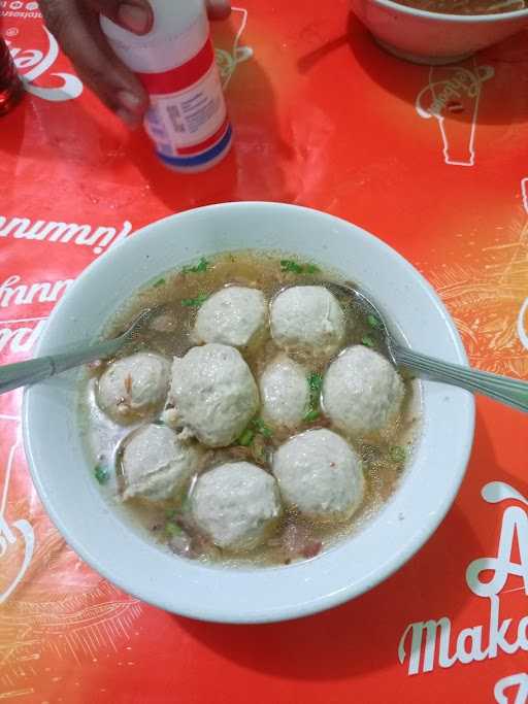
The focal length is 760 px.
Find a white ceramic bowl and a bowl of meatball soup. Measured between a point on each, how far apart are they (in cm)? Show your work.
White ceramic bowl: pixel (246, 583), depth ≈ 28.4 cm
Bowl of meatball soup: pixel (246, 415), depth ≈ 31.2 cm
Gap across the image ≈ 6.0 cm
Depth gap = 31.2 - 28.4 = 2.8 cm
Distance = sqrt(gap across the image^2 + depth gap^2) = sqrt(6.0^2 + 2.8^2) = 6.6 cm
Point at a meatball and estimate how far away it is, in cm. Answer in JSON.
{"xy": [213, 394], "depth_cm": 30.4}
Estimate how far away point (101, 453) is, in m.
0.318
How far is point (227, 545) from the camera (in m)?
0.295
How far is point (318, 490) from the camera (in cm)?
29.6
